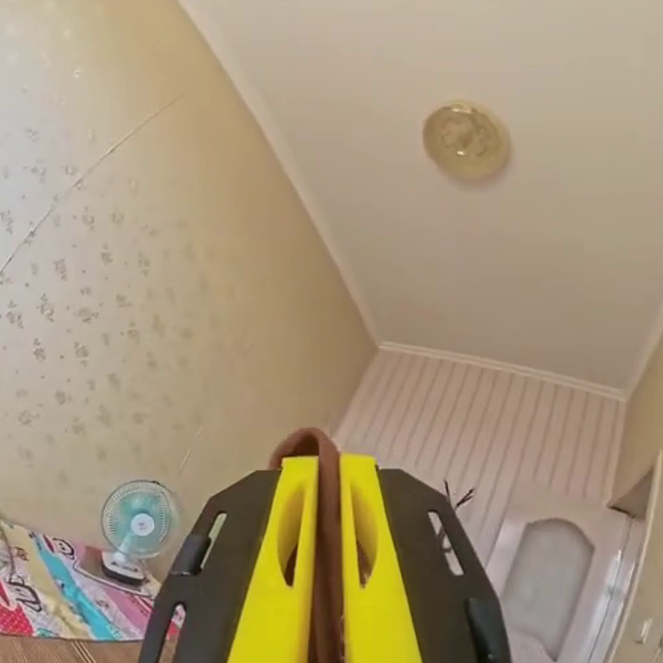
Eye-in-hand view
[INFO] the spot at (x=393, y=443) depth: 11.2 feet
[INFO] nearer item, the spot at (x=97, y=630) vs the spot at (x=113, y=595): the spot at (x=97, y=630)
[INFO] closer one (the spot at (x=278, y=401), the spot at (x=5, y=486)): the spot at (x=5, y=486)
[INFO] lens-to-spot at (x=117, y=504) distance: 5.7 feet
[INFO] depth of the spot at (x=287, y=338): 10.2 feet
